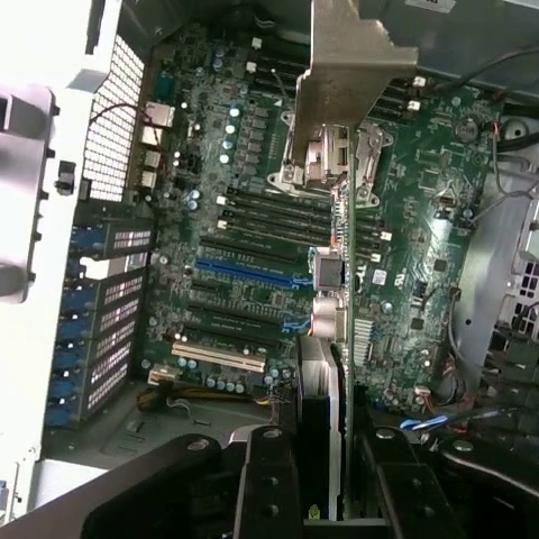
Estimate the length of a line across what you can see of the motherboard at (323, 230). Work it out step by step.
Actual size ≈ 29.5 cm
Edge pixels: (146, 199), (465, 255)
Apparent size = sqrt((465 - 146)^2 + (255 - 199)^2) = 324 px
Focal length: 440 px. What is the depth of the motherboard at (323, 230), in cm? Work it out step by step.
Depth = focal length * actual size / apparent size = 440 * 29.5 / 324 = 40.1 cm
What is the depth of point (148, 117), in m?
0.331
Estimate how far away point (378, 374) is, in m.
0.421
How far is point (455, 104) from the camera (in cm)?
39.4
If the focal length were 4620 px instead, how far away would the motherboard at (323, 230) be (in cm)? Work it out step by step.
Depth = focal length * actual size / apparent size = 4620 * 29.5 / 324 = 420.6 cm
